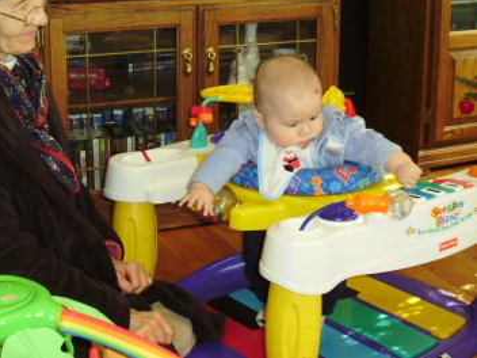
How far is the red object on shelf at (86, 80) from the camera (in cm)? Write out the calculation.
Opposite edges: (67, 78), (109, 79)
Actual size ≈ 12.6 cm
Size in the image = √((109 - 67)² + (79 - 78)²) = 42 px
Focal length ≈ 870 px
Distance = focal length · actual size / size in the image = 870 · 12.6 / 42 = 261.0 cm
